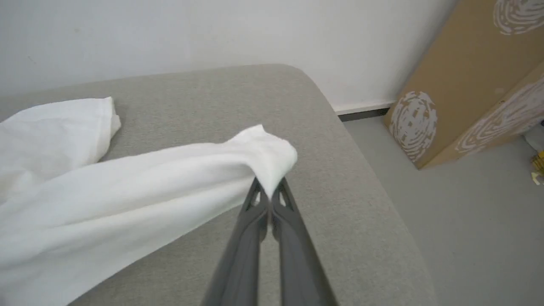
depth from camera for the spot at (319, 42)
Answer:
561 mm.
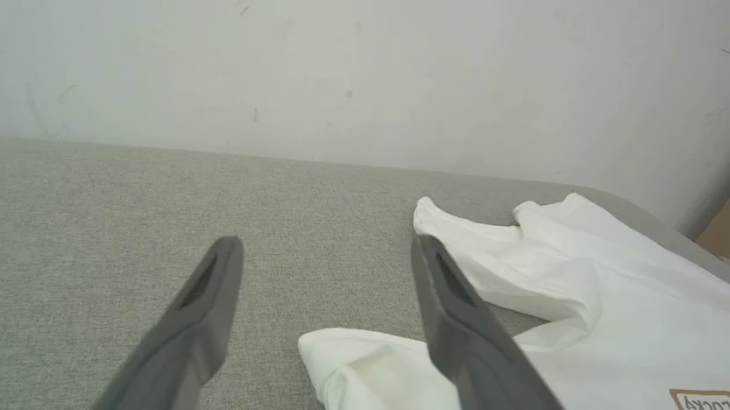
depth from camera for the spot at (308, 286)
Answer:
272 mm.
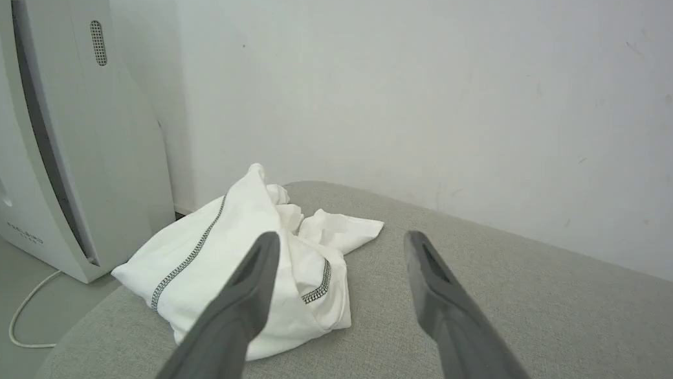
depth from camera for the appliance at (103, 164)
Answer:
762 mm.
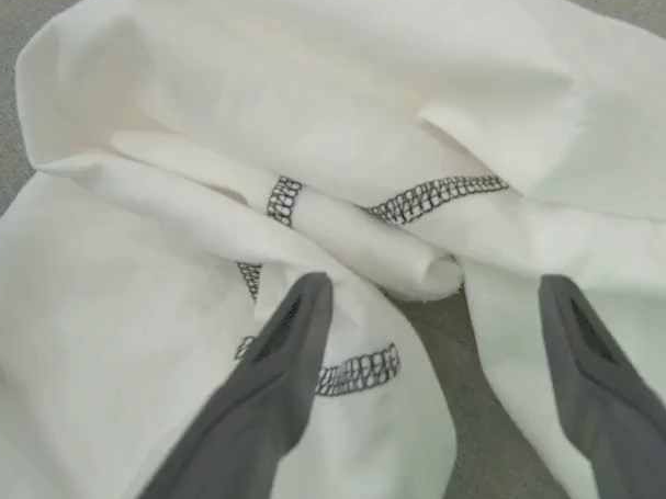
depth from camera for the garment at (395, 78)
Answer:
144 mm.
